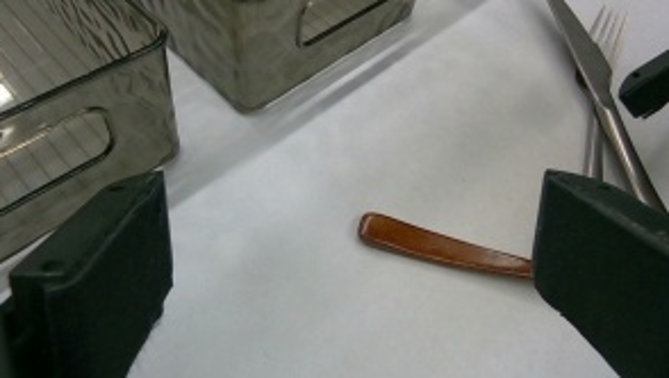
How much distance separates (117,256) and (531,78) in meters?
0.30

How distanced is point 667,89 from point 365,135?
144 mm

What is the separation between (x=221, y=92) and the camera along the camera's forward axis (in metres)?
0.27

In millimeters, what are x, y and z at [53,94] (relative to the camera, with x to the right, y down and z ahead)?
(-98, -33, 166)

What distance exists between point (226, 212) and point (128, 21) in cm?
9.7

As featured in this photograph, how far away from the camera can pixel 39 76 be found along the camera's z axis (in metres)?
0.26

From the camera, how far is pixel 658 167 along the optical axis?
0.955 ft

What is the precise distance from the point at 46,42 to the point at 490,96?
0.872 feet

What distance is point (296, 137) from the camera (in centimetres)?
26.6

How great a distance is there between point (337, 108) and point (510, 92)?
112 mm

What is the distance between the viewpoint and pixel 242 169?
250 mm

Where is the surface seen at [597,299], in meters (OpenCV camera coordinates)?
(0.043, 0.018, 0.084)

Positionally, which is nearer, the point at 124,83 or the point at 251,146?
the point at 124,83

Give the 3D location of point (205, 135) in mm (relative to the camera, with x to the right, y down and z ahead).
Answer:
(-68, -29, 258)

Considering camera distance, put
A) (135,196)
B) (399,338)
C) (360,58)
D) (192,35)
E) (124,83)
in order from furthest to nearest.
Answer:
(360,58)
(192,35)
(399,338)
(124,83)
(135,196)

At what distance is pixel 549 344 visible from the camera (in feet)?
0.74

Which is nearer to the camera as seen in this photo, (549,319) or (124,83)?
(124,83)

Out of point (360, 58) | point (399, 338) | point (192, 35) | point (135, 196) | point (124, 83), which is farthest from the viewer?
point (360, 58)

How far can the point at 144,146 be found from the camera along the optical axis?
0.730 ft

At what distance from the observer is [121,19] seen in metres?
0.21

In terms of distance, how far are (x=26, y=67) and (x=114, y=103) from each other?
0.388 ft

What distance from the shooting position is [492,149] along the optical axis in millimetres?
282

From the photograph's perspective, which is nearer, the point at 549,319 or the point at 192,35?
the point at 549,319
